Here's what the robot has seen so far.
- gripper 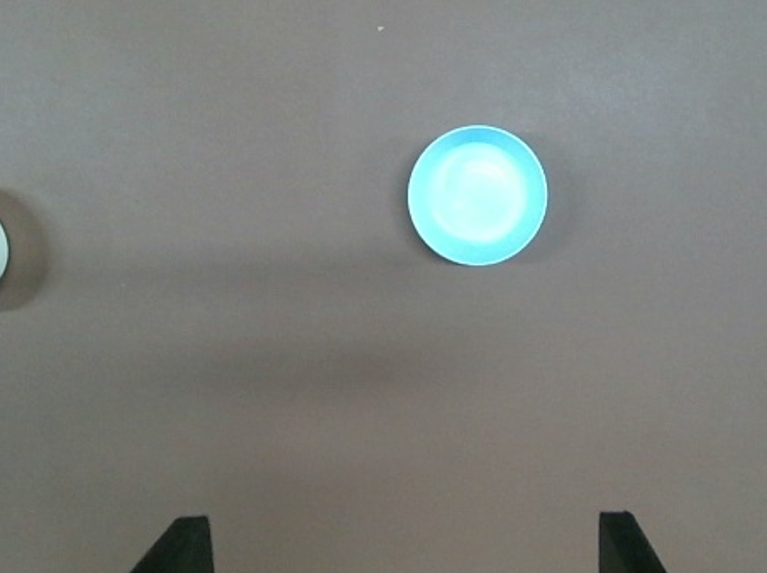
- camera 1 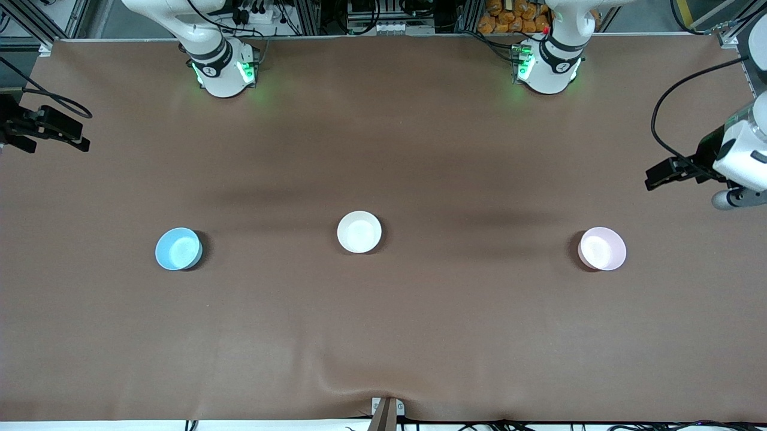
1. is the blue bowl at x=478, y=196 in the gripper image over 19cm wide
nope
